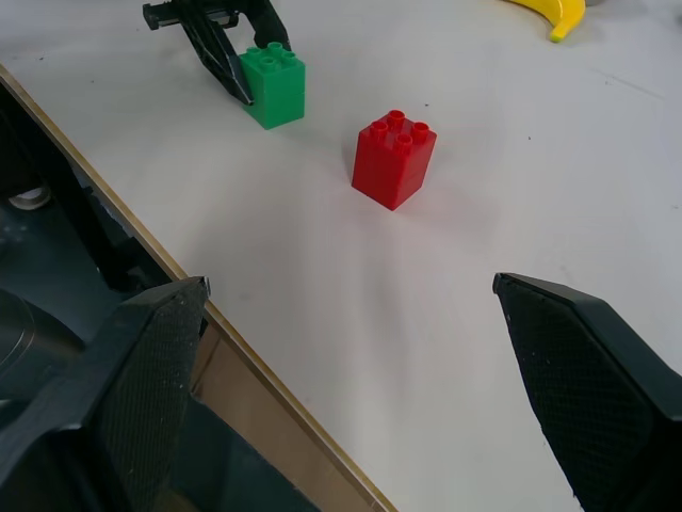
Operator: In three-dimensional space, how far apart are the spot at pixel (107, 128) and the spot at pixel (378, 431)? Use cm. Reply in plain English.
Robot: 25.0 centimetres
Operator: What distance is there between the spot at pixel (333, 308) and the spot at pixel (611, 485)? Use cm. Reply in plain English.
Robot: It's about 14.2 centimetres.
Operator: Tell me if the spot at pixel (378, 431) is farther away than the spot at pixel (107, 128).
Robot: No.
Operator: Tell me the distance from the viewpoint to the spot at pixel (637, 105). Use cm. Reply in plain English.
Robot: About 33.5 centimetres from the camera.
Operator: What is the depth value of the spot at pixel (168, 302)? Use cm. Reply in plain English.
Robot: Its depth is about 8.1 centimetres.
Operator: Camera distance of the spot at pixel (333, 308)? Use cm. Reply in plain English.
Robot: About 19.9 centimetres.
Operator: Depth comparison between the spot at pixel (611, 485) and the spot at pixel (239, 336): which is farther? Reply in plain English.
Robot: The spot at pixel (239, 336), it's more distant.
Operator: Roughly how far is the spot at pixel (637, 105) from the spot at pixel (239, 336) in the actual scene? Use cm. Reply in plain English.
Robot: approx 35.9 centimetres
